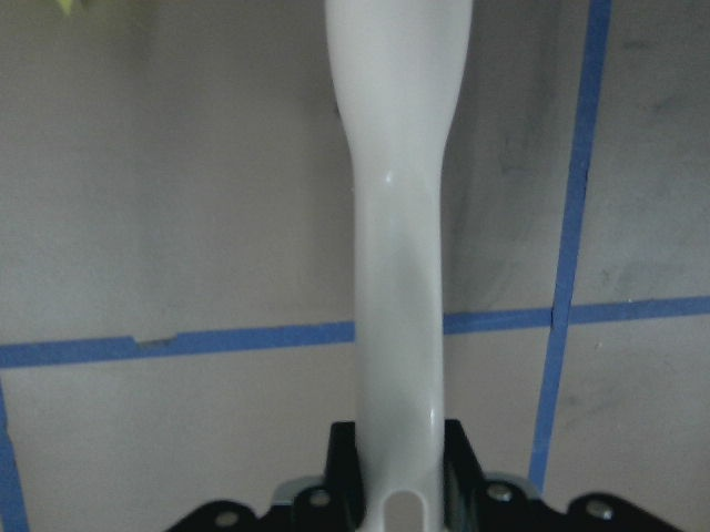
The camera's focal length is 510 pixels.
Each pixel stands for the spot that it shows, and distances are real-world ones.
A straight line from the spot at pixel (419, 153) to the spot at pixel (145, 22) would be 0.108 meters long.
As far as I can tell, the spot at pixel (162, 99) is 0.179 meters from the camera.
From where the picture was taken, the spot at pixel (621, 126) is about 0.223 meters away.
